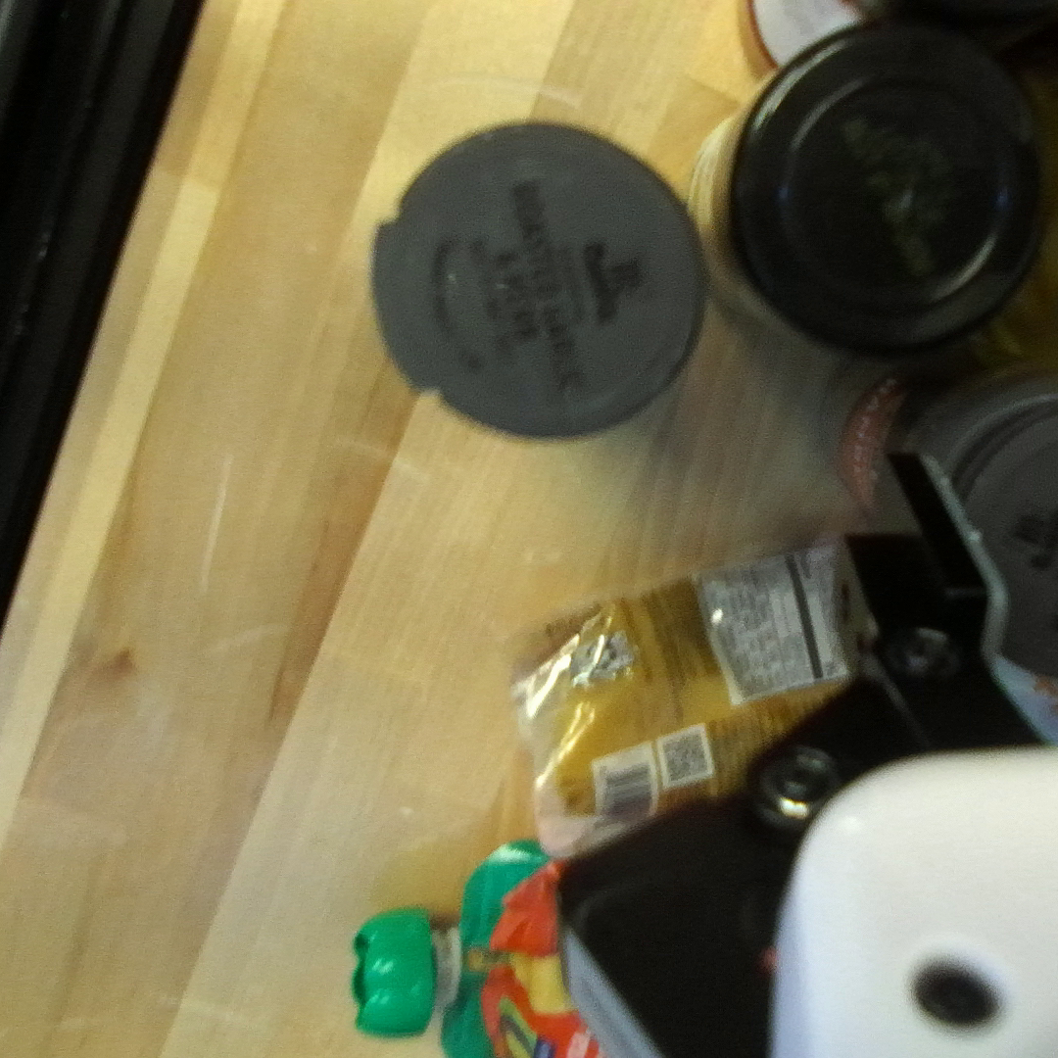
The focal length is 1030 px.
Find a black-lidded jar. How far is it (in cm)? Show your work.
Location: (868, 181)
Edges: (762, 307), (1012, 76)
Span in pixels = √((1012 - 762)² + (307 - 76)²) = 340 px
Physical span ≈ 4.5 cm
Depth = focal length × physical span / span in pixels = 1030 × 4.5 / 340 = 13.6 cm
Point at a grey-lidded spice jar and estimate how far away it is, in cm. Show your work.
Location: (542, 299)
Edges: (403, 194), (679, 369)
Span in pixels = √((679 - 403)² + (369 - 194)²) = 327 px
Physical span ≈ 4.1 cm
Depth = focal length × physical span / span in pixels = 1030 × 4.1 / 327 = 12.9 cm
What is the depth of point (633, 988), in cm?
9.4
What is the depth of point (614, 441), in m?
0.251
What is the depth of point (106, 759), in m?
0.264
